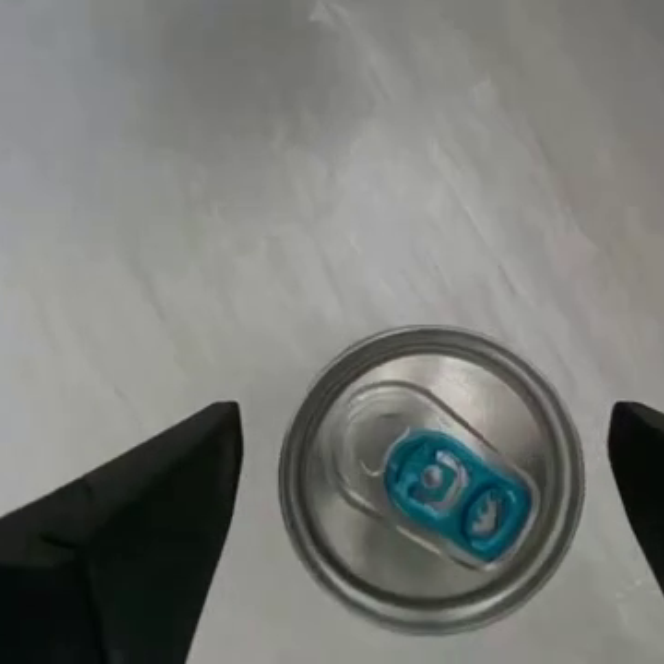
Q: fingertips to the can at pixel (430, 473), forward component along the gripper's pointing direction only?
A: Roughly 4.2 in ahead of the tips.
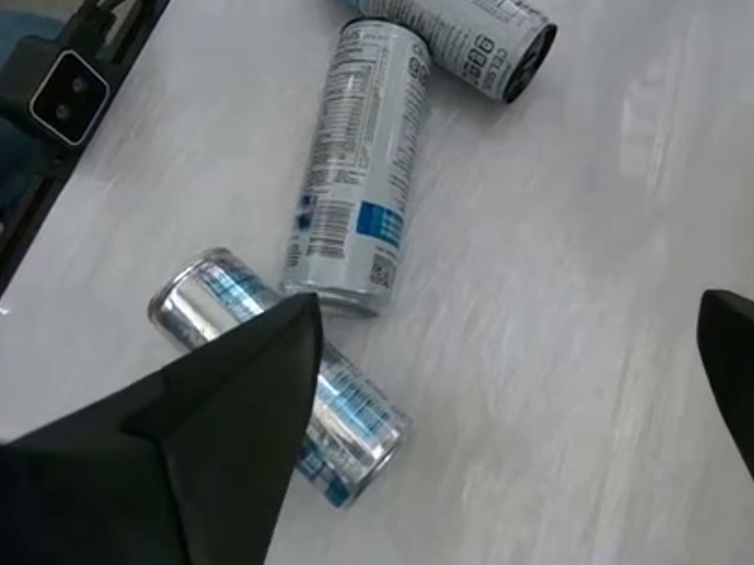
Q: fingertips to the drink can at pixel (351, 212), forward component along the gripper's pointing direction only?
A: Roughly 7.4 in ahead of the tips.
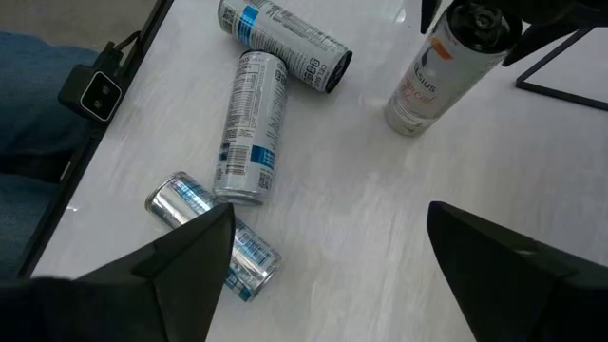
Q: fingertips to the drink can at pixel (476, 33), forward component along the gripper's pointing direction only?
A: Roughly 5.7 in ahead of the tips.
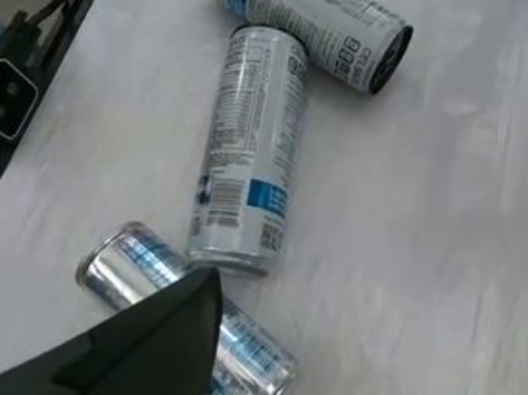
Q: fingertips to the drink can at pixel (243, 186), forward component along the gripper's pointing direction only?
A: Roughly 7.5 in ahead of the tips.
